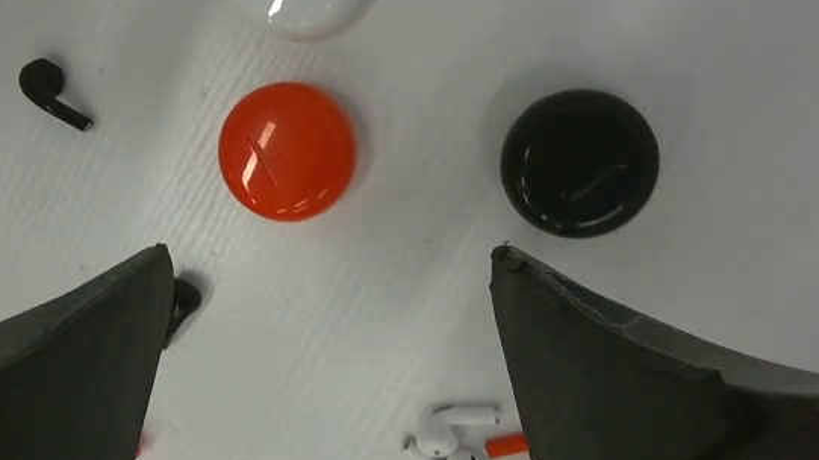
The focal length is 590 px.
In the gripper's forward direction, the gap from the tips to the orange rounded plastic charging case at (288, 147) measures six centimetres.
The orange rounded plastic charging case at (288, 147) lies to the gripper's left.
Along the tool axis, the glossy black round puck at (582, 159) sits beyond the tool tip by four centimetres.
